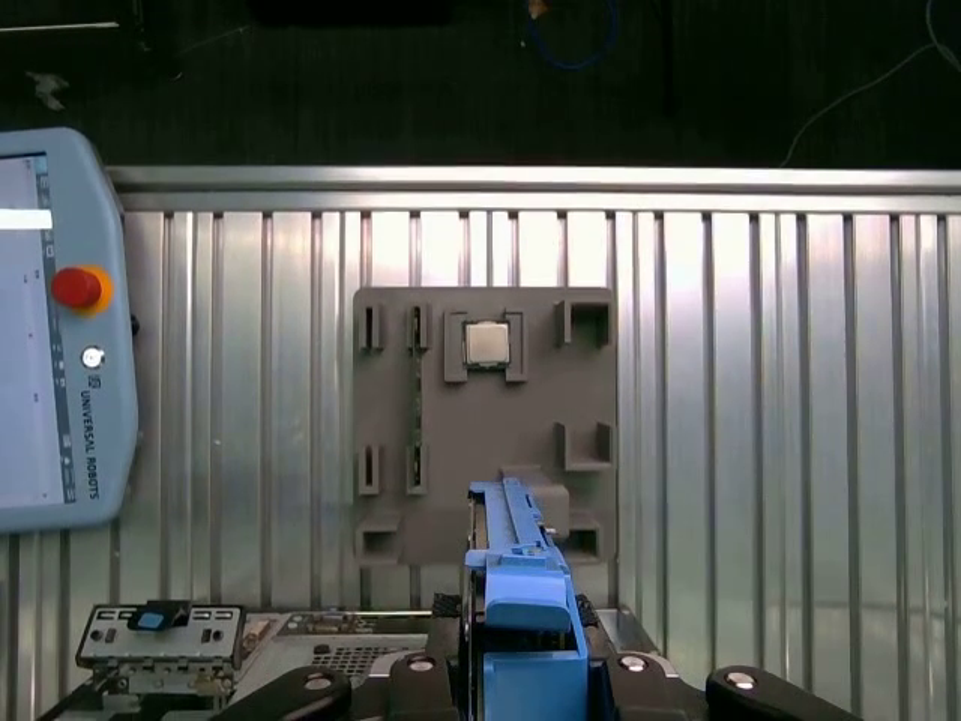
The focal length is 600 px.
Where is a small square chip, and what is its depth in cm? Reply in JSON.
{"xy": [485, 346], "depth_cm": 45.6}
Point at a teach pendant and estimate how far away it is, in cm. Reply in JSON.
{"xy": [62, 331], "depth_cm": 43.1}
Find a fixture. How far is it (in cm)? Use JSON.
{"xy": [482, 422], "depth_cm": 46.5}
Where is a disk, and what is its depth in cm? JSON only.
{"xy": [520, 592], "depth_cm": 12.3}
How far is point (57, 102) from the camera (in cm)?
130.0
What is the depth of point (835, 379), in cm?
48.3
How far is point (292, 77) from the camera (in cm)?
131.4
